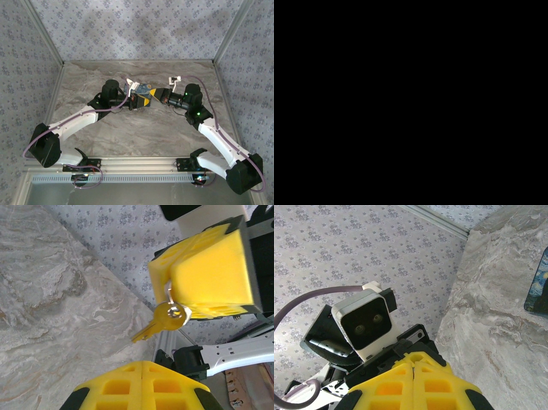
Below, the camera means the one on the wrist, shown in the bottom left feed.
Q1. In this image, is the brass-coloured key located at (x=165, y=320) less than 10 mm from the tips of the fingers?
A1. no

